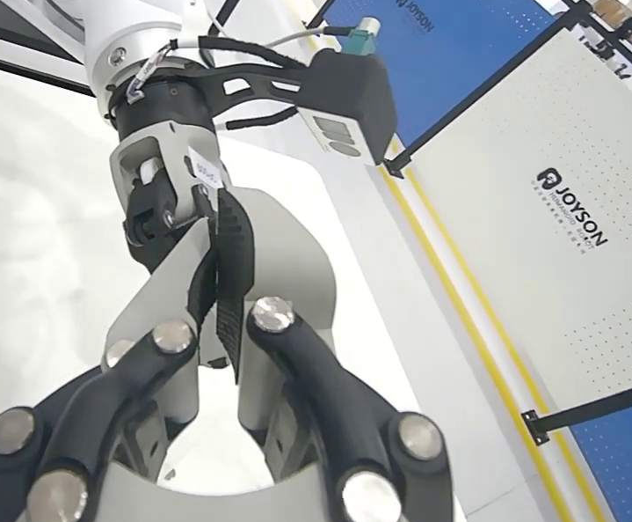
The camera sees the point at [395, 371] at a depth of 58.5cm.
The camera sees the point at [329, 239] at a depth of 61.8cm.
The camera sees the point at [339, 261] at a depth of 60.9cm.
